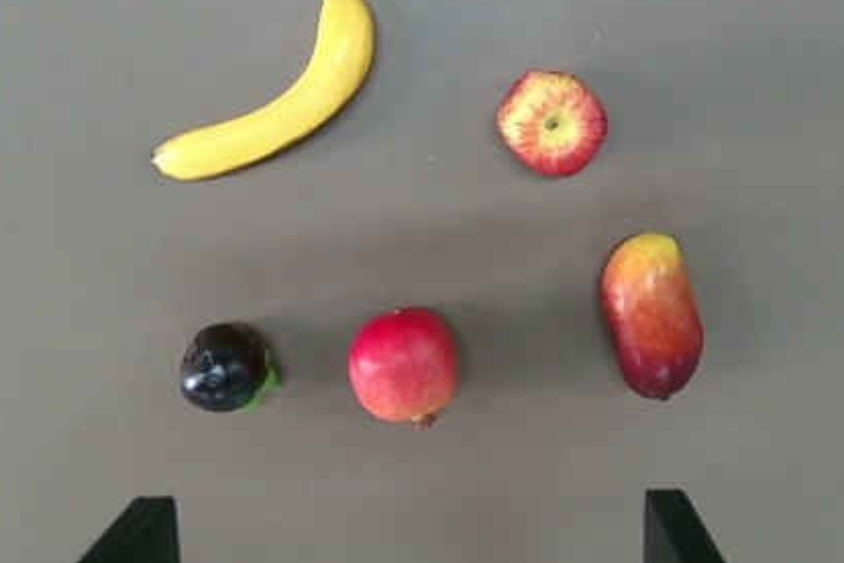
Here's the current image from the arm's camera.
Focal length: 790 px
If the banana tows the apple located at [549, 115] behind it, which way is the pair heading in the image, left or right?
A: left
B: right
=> A: left
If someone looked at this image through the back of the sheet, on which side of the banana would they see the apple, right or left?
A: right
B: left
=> B: left
